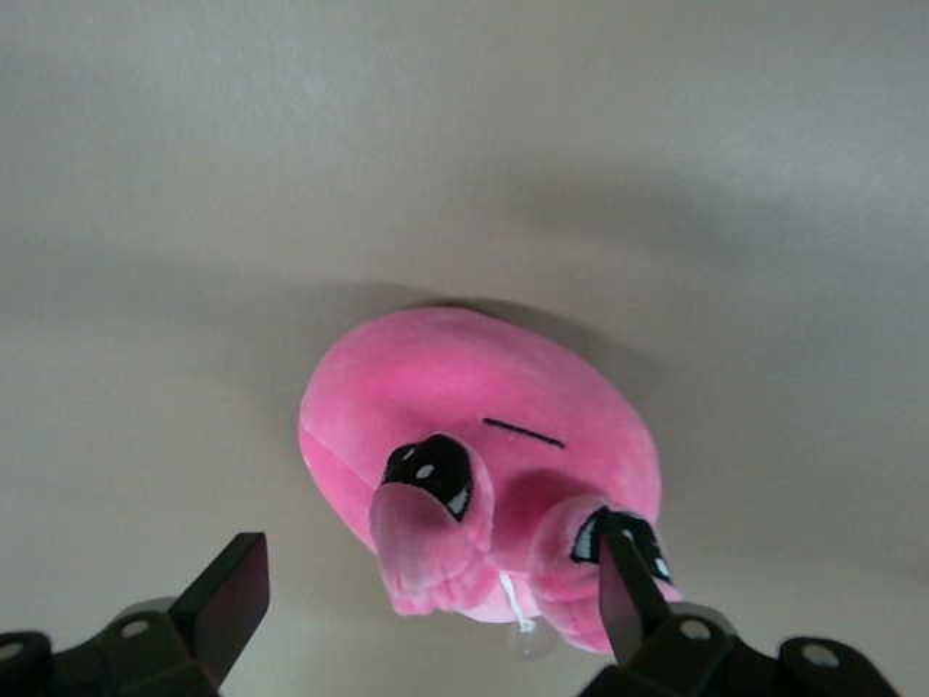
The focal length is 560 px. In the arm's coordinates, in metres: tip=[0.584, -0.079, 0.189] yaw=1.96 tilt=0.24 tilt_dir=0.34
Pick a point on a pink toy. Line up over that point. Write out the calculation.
Pink toy: at (479, 456)
Going straight down, the gripper lands at: (441, 493)
Offset right in the image: about 0.014 m
Offset up in the image: about 0.003 m
Image right, in the arm's axes = (cos(yaw), sin(yaw)) = (cos(1.96), sin(1.96)) = (-0.379, 0.925)
Image up, in the arm's axes = (-sin(yaw), cos(yaw)) = (-0.925, -0.379)
Move = offset right * image right + offset up * image up = 0.014 * (-0.379, 0.925) + 0.003 * (-0.925, -0.379) = (-0.008, 0.012) m
New position = tip + move = (0.584, -0.079) + (-0.008, 0.012) = (0.576, -0.067) m
Distance to move = sqrt((-0.008)^2 + 0.012^2) = 0.014 m
Lined up already (within 0.02 m)? 0.014 < 0.02, so yes
